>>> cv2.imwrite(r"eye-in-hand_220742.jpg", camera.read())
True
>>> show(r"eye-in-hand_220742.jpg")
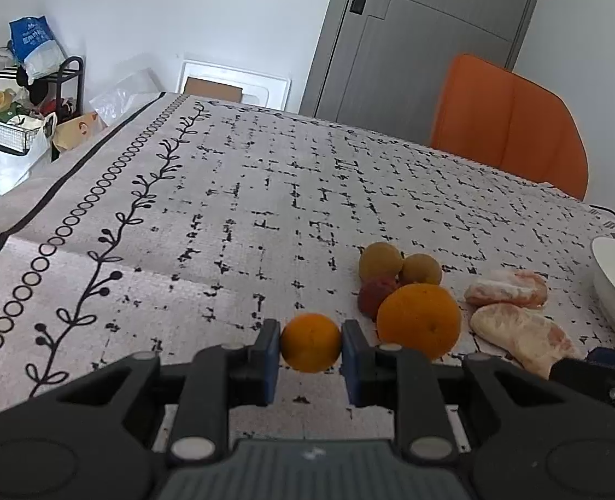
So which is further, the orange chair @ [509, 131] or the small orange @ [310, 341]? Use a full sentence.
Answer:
Of the orange chair @ [509, 131] and the small orange @ [310, 341], the one with the larger depth is the orange chair.
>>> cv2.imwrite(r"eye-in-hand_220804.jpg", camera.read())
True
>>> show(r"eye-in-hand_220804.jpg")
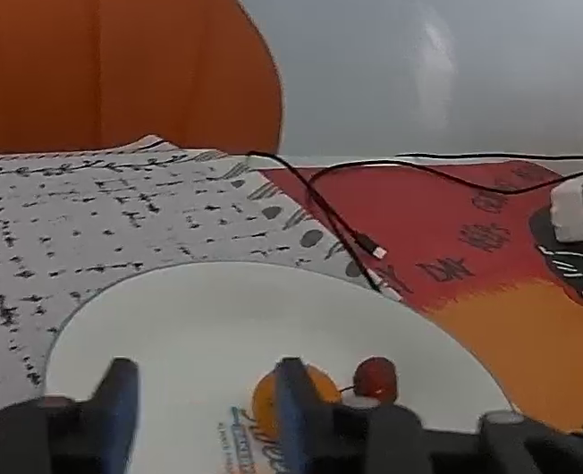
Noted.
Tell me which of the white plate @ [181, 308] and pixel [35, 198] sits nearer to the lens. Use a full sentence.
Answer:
Of the white plate @ [181, 308] and pixel [35, 198], the lower depth value goes to the white plate @ [181, 308].
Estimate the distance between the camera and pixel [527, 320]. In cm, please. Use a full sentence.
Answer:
Relative to the camera, pixel [527, 320] sits at a depth of 46.9 centimetres.
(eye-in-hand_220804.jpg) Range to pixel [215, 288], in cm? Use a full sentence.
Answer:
The distance between the lens and pixel [215, 288] is 34.1 centimetres.
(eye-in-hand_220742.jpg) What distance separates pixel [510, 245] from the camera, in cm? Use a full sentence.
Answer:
The camera is separated from pixel [510, 245] by 34.6 centimetres.
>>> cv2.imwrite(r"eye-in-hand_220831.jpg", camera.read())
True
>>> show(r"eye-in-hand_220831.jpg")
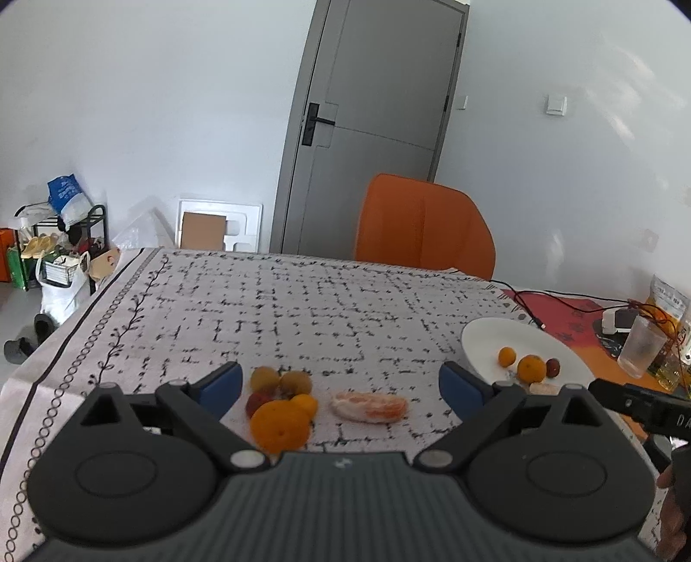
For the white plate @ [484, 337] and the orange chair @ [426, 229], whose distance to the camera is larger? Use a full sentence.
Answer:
Looking at the white plate @ [484, 337] and the orange chair @ [426, 229], the one further back is the orange chair.
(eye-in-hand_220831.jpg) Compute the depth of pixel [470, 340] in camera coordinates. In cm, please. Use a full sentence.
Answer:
The camera depth at pixel [470, 340] is 36.3 centimetres.
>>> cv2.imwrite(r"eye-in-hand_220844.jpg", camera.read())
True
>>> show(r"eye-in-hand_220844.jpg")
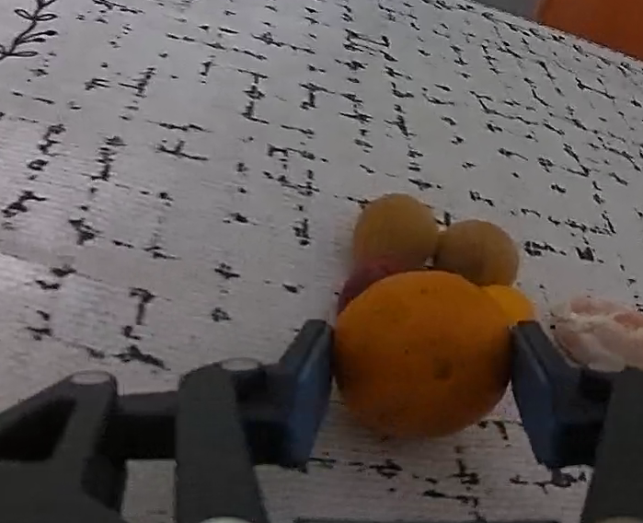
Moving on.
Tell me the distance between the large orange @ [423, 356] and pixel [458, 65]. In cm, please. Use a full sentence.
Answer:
The vector from the large orange @ [423, 356] to pixel [458, 65] has a length of 27.2 centimetres.
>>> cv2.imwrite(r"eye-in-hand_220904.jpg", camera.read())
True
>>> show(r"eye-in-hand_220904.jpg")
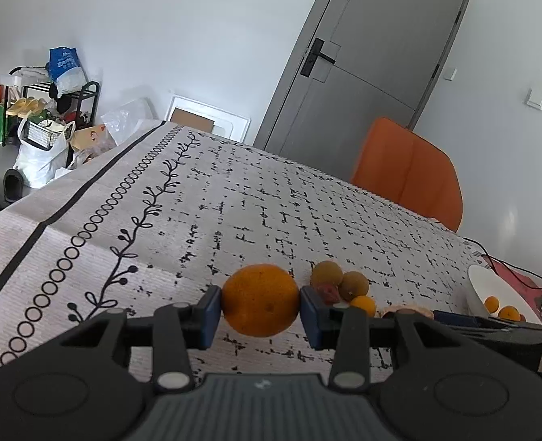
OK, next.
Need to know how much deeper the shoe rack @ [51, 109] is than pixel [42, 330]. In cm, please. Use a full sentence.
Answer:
Subtracting the depth of pixel [42, 330] from that of the shoe rack @ [51, 109] gives 118.7 centimetres.
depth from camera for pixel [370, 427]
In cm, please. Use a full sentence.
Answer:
In camera coordinates, pixel [370, 427] has a depth of 4.4 centimetres.
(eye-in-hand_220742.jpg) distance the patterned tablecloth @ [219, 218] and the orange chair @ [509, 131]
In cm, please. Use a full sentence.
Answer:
The vector from the patterned tablecloth @ [219, 218] to the orange chair @ [509, 131] has a length of 80.3 centimetres.
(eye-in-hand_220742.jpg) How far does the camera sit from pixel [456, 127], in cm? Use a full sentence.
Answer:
The picture puts pixel [456, 127] at a depth of 71.6 centimetres.
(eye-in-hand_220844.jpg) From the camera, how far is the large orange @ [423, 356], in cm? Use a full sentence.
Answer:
In camera coordinates, the large orange @ [423, 356] has a depth of 13.3 centimetres.
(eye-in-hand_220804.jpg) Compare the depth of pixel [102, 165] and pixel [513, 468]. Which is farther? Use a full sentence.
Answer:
For pixel [102, 165] versus pixel [513, 468], the deeper object is pixel [102, 165].
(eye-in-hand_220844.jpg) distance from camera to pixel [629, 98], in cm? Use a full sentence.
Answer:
Pixel [629, 98] is at a depth of 41.2 centimetres.
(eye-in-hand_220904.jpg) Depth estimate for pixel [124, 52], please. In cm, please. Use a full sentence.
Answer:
Looking through the camera, pixel [124, 52] is about 137.7 centimetres away.
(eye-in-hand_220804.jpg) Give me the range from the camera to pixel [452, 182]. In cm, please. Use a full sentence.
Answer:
Pixel [452, 182] lies at roughly 70.4 centimetres from the camera.
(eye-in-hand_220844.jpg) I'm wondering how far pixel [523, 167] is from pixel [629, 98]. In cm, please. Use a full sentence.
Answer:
The actual distance between pixel [629, 98] and pixel [523, 167] is close to 17.9 centimetres.
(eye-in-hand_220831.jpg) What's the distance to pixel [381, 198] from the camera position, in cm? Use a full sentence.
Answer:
In camera coordinates, pixel [381, 198] has a depth of 80.1 centimetres.
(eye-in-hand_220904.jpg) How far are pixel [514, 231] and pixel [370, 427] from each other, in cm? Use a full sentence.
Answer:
Pixel [514, 231] and pixel [370, 427] are 123.7 centimetres apart.
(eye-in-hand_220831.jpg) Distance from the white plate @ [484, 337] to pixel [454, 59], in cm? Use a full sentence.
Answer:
The direct distance between pixel [454, 59] and the white plate @ [484, 337] works out to 186.6 centimetres.
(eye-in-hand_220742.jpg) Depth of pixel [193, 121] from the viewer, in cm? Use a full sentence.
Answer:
Seen from the camera, pixel [193, 121] lies at a depth of 39.9 centimetres.
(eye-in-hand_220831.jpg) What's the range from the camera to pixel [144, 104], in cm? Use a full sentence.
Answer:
From where the picture was taken, pixel [144, 104] is about 124.8 centimetres away.
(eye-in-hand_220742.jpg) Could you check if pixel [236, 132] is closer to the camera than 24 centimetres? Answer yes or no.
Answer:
No.
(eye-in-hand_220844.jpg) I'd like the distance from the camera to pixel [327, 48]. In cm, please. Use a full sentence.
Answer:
The estimated depth of pixel [327, 48] from the camera is 33.6 centimetres.
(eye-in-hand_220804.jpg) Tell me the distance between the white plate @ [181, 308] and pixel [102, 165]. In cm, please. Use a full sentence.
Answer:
The vector from the white plate @ [181, 308] to pixel [102, 165] has a length of 23.8 centimetres.
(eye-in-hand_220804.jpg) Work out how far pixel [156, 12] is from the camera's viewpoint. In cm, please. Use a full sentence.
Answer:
The camera depth at pixel [156, 12] is 81.6 centimetres.
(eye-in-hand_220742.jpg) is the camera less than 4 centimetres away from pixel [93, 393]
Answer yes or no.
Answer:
No.
